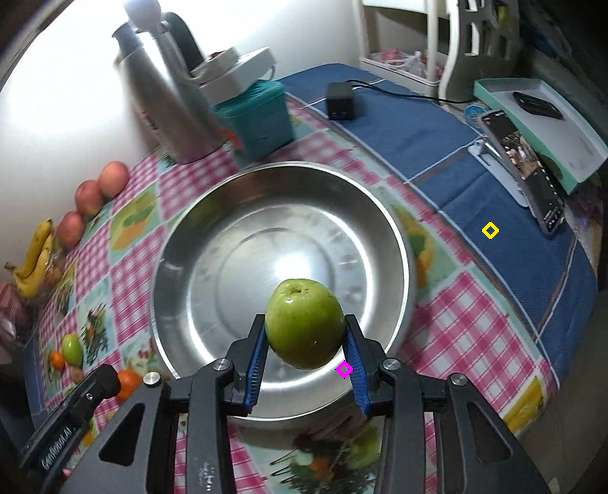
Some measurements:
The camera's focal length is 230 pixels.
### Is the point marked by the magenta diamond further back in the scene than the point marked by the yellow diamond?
No

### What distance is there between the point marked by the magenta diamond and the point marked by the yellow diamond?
19.9 cm

